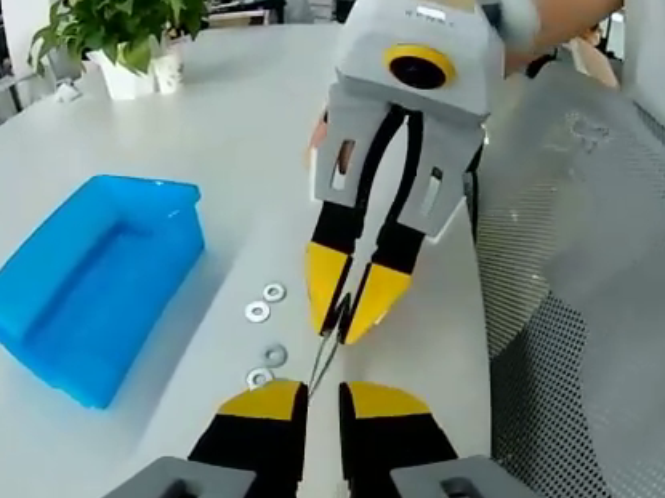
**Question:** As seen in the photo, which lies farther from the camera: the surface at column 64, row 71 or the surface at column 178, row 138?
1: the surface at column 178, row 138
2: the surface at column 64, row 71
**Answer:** 2

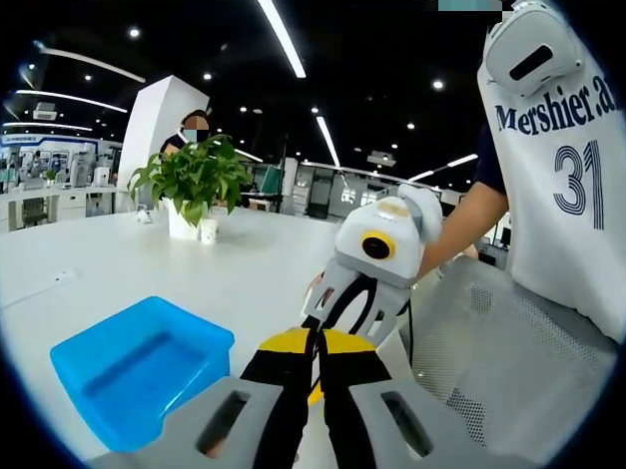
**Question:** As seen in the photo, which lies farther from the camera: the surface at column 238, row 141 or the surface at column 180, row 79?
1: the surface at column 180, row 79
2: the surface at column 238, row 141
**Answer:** 2

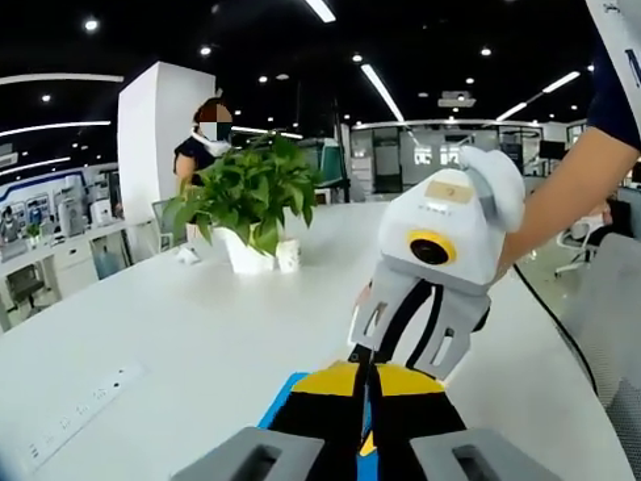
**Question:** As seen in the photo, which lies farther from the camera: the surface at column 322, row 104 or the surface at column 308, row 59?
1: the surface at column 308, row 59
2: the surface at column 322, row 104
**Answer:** 1

